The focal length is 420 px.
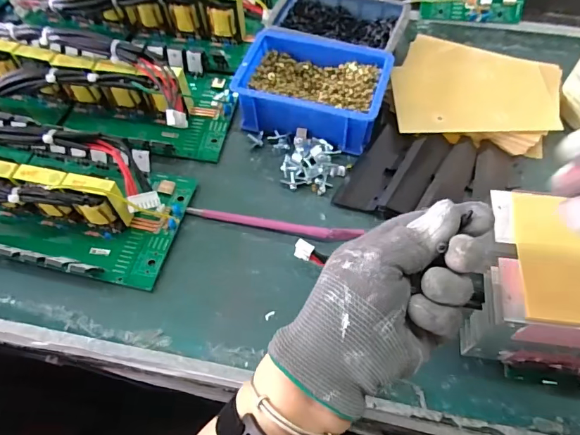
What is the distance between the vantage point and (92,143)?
38.4 cm

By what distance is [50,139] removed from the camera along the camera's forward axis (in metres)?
0.382

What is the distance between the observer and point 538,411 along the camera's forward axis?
303 mm

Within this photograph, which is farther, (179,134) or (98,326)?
(179,134)

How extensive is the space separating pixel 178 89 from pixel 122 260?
0.587 feet

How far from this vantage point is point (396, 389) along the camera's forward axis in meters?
0.310

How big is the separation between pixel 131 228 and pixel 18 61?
233 mm

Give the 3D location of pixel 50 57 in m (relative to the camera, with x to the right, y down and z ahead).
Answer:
(-0.249, -0.163, 0.456)

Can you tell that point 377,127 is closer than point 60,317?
No

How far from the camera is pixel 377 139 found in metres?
0.445

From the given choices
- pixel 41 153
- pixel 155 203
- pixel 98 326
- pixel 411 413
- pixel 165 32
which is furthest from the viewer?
pixel 165 32

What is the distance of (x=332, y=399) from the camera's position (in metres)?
0.220

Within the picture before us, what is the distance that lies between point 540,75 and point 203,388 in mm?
470

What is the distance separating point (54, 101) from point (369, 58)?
35.4 centimetres

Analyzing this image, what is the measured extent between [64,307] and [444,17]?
0.555 metres

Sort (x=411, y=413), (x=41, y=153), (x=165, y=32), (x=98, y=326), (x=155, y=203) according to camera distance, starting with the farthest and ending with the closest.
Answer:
1. (x=165, y=32)
2. (x=41, y=153)
3. (x=155, y=203)
4. (x=98, y=326)
5. (x=411, y=413)

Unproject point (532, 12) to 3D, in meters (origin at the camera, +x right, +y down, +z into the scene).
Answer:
(0.319, -0.266, 0.585)

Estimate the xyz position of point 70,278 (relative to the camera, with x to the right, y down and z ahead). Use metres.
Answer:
(-0.201, 0.057, 0.379)

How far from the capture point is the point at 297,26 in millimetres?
505

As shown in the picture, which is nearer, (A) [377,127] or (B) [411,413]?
(B) [411,413]

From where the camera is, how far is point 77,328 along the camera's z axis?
1.146ft

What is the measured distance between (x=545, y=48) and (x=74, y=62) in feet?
1.772

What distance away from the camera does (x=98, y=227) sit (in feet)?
1.299
